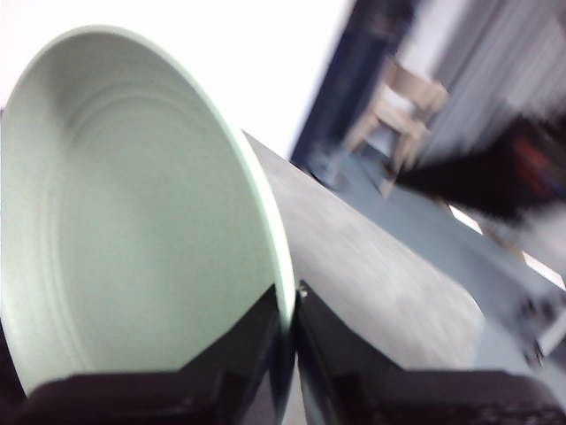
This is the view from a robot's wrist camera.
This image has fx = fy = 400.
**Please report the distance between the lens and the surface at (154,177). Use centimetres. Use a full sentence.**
Along the camera's viewing axis, the surface at (154,177) is 17.4 cm out.

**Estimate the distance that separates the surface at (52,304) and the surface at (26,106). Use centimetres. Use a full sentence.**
Measured in 3D, the distance from the surface at (52,304) to the surface at (26,106) is 10.1 cm.

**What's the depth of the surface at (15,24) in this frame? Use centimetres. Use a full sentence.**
Seen from the camera, the surface at (15,24) lies at a depth of 57.8 cm.

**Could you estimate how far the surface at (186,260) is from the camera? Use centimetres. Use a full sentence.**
From where the picture was taken, the surface at (186,260) is about 17.1 cm away.

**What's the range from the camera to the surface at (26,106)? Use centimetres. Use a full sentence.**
The estimated depth of the surface at (26,106) from the camera is 17.8 cm.

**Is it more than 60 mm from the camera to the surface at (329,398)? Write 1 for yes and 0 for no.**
1

